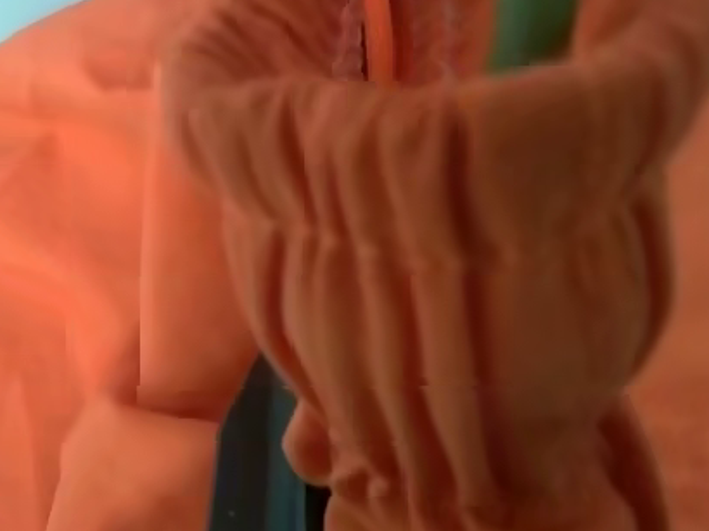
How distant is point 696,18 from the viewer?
0.09 m

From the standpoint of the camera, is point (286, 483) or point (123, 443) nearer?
point (286, 483)

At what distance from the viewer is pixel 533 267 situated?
2.80 inches

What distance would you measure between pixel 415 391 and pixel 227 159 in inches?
1.21

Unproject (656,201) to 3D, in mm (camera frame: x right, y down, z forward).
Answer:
(33, -7, 79)

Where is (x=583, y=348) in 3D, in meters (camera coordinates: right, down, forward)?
(0.024, 0.009, 0.076)

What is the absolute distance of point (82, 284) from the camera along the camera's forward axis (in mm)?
116

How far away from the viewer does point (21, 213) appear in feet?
0.39

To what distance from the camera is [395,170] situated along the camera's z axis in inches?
2.61

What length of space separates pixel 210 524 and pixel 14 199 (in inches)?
3.26

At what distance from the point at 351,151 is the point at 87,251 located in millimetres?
69

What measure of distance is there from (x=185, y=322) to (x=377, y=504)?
0.04m

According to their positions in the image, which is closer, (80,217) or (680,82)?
(680,82)

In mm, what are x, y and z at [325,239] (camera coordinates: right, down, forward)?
(-3, -3, 72)

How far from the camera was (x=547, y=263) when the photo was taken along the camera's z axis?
0.235 feet

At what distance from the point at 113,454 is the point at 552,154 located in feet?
0.23

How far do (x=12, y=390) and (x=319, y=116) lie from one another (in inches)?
3.33

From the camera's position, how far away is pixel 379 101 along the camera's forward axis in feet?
0.22

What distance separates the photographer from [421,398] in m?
0.07

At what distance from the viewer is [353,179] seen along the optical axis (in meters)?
0.07

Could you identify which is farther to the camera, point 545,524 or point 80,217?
point 80,217
